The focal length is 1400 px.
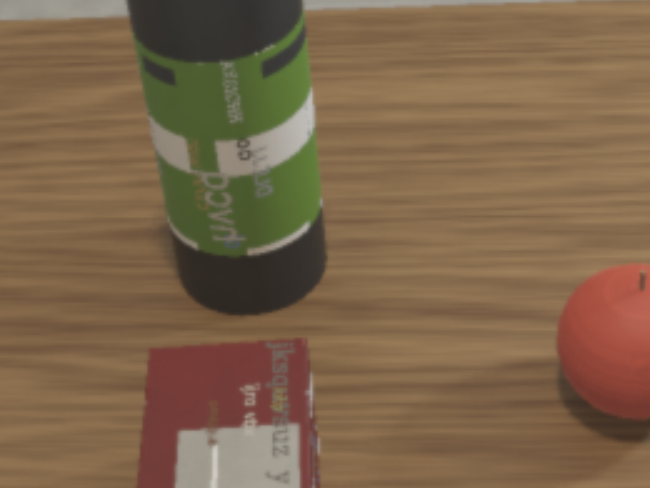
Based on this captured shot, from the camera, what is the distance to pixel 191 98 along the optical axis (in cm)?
59.9

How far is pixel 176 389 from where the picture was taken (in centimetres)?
56.4

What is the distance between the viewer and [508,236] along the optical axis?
714 millimetres

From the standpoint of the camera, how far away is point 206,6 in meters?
0.566

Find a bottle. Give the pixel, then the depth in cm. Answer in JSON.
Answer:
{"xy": [218, 18], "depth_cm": 57.0}

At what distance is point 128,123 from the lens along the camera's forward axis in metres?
0.808

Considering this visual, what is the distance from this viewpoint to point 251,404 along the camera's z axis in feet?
1.821
